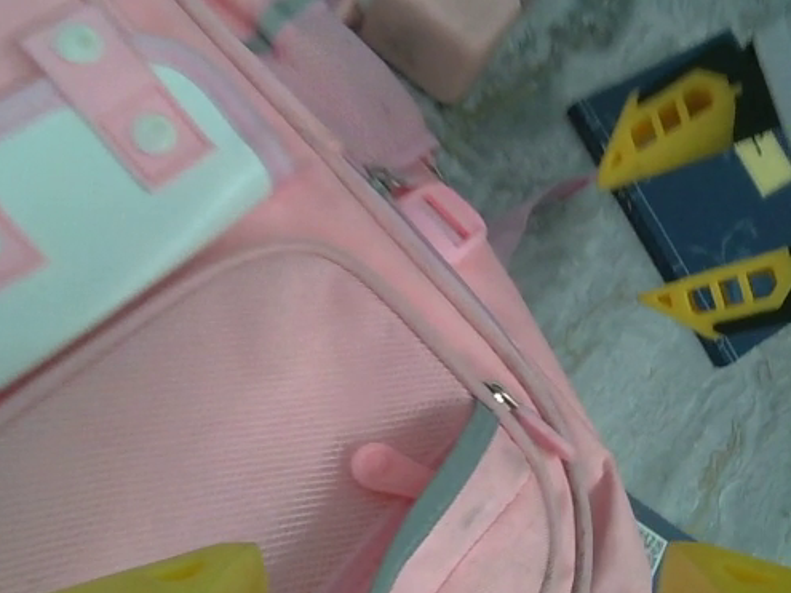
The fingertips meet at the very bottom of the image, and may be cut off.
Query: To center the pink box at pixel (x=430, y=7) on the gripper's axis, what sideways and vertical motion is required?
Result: Left 1.2 cm and up 8.4 cm.
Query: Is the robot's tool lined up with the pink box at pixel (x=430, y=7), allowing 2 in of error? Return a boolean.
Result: False
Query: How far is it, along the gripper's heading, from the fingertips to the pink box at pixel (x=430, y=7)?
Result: 27.0 cm.
